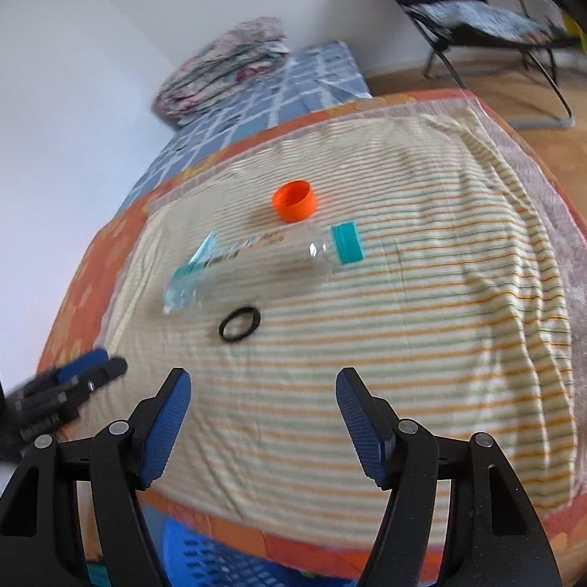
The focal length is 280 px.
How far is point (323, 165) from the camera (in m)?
0.31
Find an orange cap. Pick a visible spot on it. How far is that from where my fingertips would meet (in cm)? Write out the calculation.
Where the fingertips would meet: pixel (265, 377), depth: about 12.9 cm
Orange cap: pixel (294, 201), depth: about 29.0 cm
Forward = object depth - fingertip depth = 29.0 - 12.9 = 16.1 cm
Right of the fingertips: about 3.3 cm
Down from the fingertips: about -14.6 cm
Total distance = sqrt(forward^2 + right^2 + down^2) = sqrt(16.1^2 + 3.3^2 + (-14.6)^2) = 22.0 cm
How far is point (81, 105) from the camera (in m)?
0.79
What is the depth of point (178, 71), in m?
0.97
